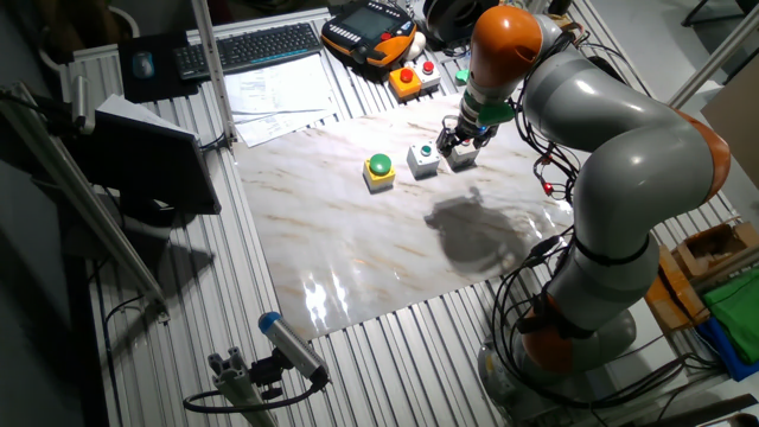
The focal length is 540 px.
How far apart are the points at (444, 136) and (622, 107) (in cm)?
49.1
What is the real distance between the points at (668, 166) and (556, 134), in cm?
19.9
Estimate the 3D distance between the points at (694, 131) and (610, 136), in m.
0.120
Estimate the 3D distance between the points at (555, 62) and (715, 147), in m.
0.271
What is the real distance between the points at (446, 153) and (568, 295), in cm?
51.6
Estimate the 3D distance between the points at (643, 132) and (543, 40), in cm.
32.4
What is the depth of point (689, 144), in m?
0.713
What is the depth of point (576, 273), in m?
0.886
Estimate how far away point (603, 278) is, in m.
0.843
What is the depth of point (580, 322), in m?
0.903
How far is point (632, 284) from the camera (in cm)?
83.3
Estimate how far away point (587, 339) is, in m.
0.920
